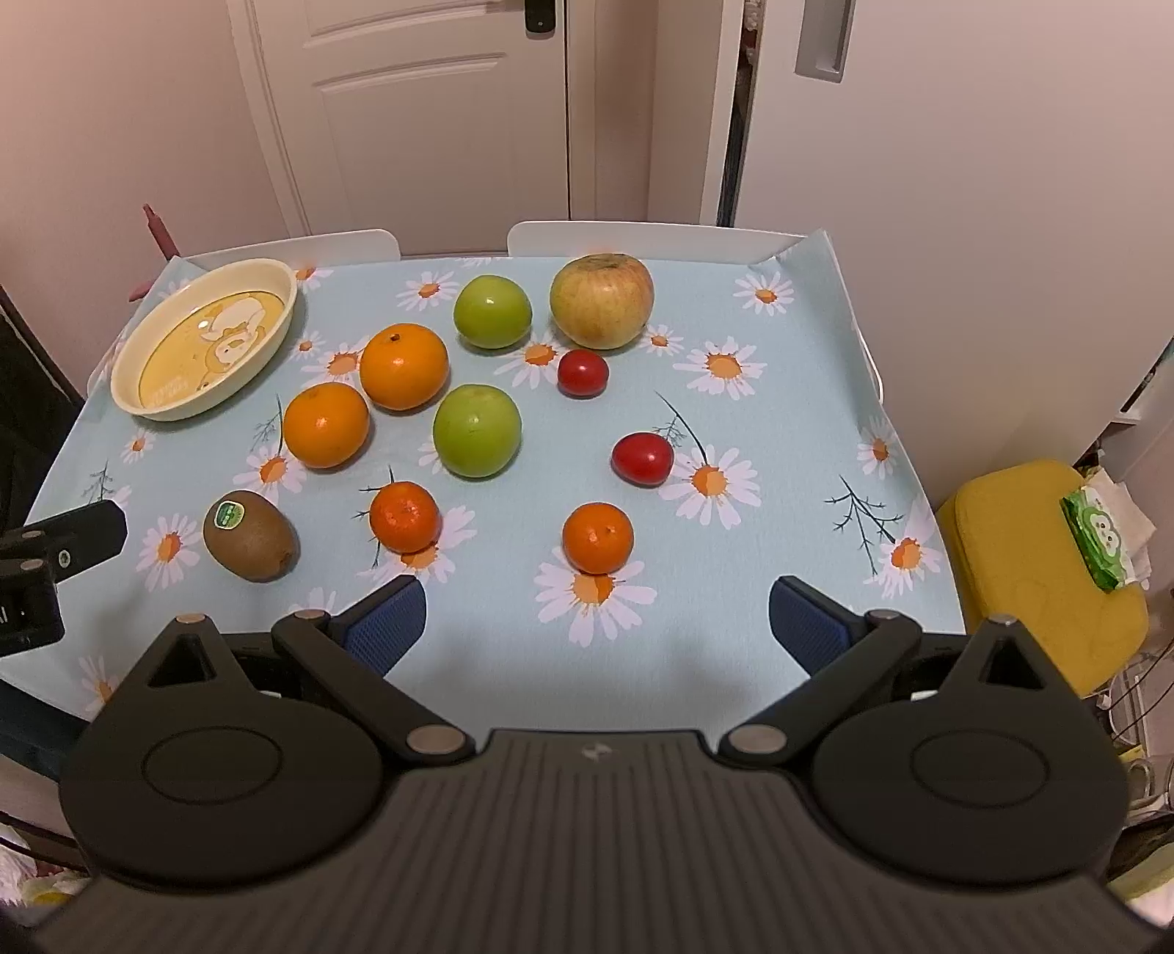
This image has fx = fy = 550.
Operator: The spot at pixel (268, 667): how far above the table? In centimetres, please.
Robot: Roughly 18.9 centimeters
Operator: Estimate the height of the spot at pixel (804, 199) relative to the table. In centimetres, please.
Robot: Roughly 4.1 centimeters
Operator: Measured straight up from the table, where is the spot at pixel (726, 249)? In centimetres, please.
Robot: Roughly 1.6 centimeters
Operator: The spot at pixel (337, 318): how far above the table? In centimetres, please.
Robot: Roughly 0.0 centimeters
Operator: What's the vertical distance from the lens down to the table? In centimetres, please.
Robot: Roughly 27.3 centimeters
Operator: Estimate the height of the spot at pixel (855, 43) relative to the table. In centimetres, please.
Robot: Roughly 21.7 centimeters
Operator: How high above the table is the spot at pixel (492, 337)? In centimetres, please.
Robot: Roughly 2.0 centimeters
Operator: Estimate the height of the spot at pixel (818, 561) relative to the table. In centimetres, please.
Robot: Roughly 0.0 centimeters
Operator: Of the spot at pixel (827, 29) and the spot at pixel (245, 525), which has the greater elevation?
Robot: The spot at pixel (827, 29)
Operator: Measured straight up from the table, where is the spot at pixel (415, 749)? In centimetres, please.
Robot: Roughly 20.8 centimeters
